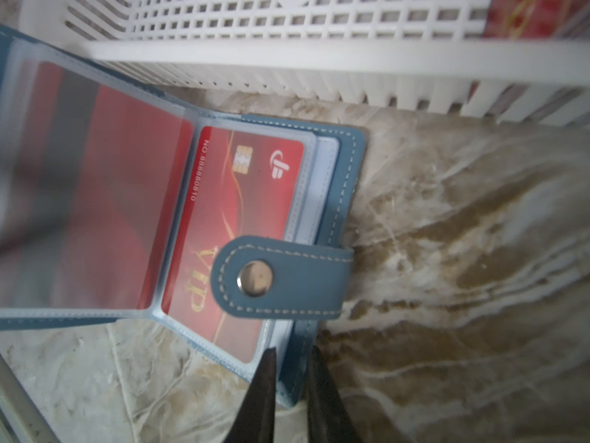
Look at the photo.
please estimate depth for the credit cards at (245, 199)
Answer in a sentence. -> The camera is separated from the credit cards at (245, 199) by 10.4 centimeters.
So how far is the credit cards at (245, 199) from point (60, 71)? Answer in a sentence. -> Point (60, 71) lies at a distance from the credit cards at (245, 199) of about 7.8 centimeters.
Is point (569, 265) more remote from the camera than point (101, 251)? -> nope
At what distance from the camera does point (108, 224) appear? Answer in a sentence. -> In camera coordinates, point (108, 224) has a depth of 10.3 centimeters.
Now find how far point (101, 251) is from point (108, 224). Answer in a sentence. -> Measured point to point, point (108, 224) and point (101, 251) are 1.1 centimeters apart.
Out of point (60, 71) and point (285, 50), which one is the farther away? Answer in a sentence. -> Seen from the camera, of point (60, 71) and point (285, 50) the further one is point (60, 71).
